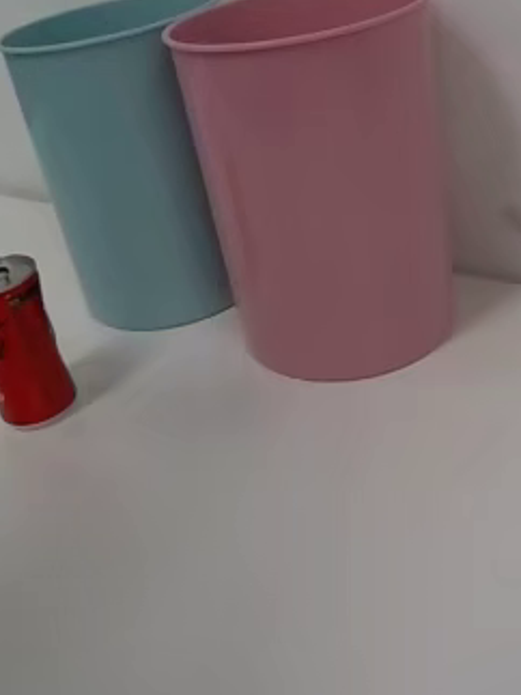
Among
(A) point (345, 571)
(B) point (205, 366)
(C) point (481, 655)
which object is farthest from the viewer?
(B) point (205, 366)

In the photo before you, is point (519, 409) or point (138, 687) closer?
point (138, 687)

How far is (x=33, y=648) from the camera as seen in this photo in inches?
16.33

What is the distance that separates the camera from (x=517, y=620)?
0.377 meters

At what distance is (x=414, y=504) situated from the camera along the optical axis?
0.444 m

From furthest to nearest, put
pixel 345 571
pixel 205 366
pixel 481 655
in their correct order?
1. pixel 205 366
2. pixel 345 571
3. pixel 481 655

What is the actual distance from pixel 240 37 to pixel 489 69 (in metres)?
0.168

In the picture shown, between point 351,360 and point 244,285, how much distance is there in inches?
3.27

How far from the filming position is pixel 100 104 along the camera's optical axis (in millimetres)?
540

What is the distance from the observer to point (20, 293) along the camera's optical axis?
0.515m

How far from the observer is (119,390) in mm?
580

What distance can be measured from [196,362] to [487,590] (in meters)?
0.266

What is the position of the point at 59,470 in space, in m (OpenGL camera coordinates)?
(-0.119, -0.071, -0.521)

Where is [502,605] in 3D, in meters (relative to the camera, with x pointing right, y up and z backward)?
(0.105, -0.111, -0.385)

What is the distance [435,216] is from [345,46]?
0.139 metres

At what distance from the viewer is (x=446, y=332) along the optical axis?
0.561 metres

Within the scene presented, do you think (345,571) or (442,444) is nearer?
(345,571)

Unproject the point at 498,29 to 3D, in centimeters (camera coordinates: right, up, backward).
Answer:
(15.3, 20.4, -51.8)

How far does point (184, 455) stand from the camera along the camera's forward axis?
0.512 m

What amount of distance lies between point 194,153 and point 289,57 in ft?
0.542

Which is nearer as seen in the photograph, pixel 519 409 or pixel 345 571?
pixel 345 571

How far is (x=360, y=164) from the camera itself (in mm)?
464

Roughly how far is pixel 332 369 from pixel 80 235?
8.49 inches
